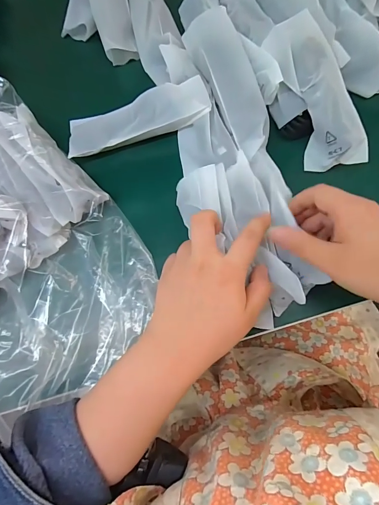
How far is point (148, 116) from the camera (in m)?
0.315
